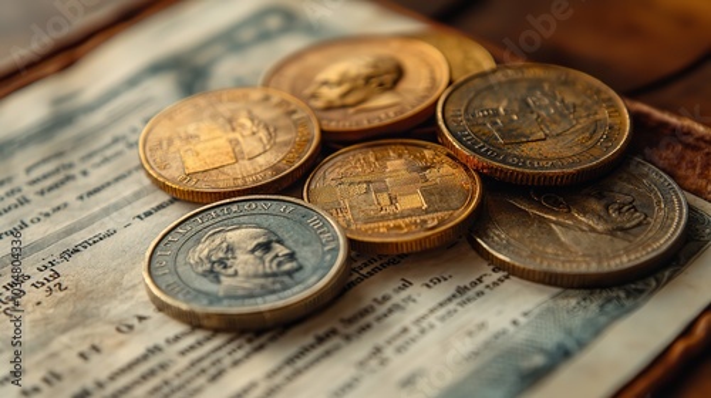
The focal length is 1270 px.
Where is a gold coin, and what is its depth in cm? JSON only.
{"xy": [583, 226], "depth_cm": 15.2}
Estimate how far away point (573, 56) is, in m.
0.190
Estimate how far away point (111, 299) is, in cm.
15.1
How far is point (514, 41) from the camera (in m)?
0.193
